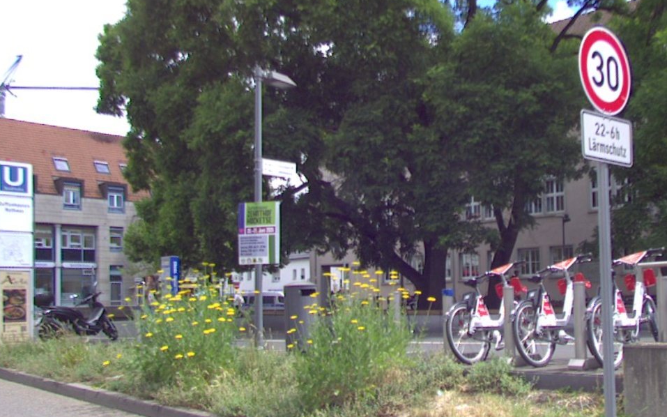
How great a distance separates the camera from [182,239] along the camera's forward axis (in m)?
23.1

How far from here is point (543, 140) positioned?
1562 centimetres

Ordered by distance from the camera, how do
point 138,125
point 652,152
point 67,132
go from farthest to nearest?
point 67,132 → point 138,125 → point 652,152

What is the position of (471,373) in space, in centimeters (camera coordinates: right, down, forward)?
(136, 157, 665)

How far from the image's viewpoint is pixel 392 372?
6696mm

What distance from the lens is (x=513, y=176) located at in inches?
627

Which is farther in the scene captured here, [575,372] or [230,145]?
[230,145]

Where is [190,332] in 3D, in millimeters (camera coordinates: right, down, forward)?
(-1661, 1427, 8229)

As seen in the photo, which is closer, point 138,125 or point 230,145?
point 230,145

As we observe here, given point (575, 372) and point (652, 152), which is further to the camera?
point (652, 152)

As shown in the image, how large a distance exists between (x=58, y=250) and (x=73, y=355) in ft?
175

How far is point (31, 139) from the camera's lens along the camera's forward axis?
65.3m

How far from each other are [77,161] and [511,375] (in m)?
65.1

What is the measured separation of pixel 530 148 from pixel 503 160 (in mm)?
657

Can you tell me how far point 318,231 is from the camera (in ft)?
63.4

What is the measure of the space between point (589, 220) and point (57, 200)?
4451 centimetres

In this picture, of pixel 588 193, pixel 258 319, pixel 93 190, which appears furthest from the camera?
pixel 93 190

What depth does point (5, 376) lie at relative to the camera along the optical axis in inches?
463

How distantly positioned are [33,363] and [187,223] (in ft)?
30.1

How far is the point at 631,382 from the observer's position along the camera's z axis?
17.5ft

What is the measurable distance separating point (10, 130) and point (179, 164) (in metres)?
49.8

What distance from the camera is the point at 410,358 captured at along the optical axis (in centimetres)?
652

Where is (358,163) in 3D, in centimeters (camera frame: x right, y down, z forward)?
(62, -103, 1666)
